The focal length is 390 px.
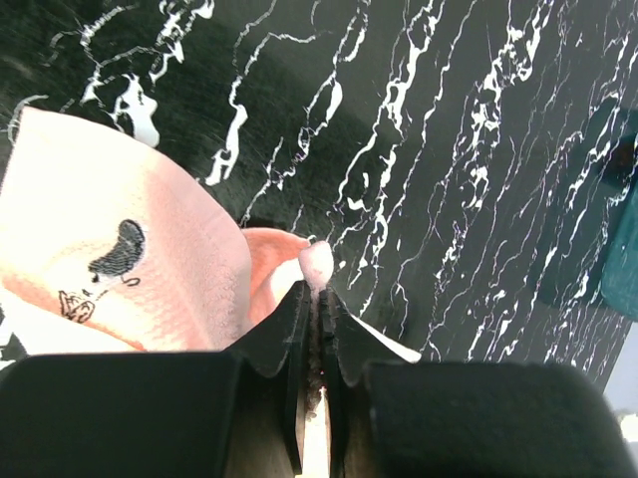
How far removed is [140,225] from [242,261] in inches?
2.38

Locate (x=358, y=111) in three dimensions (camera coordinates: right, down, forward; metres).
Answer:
(0.027, -0.096, 0.281)

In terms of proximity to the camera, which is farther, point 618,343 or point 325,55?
point 618,343

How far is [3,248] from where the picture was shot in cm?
18.6

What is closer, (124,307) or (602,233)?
(124,307)

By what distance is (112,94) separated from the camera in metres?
0.20

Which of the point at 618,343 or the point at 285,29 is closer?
the point at 285,29

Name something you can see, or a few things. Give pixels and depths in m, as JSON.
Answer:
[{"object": "towel", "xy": [111, 249], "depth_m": 0.206}]

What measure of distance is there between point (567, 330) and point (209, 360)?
65.6cm

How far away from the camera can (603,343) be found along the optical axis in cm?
65.1

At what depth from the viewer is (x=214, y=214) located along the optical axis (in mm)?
225

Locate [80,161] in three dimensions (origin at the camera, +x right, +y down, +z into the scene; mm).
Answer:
(-121, -41, 194)

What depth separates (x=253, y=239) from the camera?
0.25 meters

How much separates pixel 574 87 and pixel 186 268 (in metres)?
0.45

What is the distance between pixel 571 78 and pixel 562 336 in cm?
35.3

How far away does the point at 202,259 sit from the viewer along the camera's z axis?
0.22 metres

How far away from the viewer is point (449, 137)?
1.108 ft

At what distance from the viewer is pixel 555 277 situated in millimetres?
505
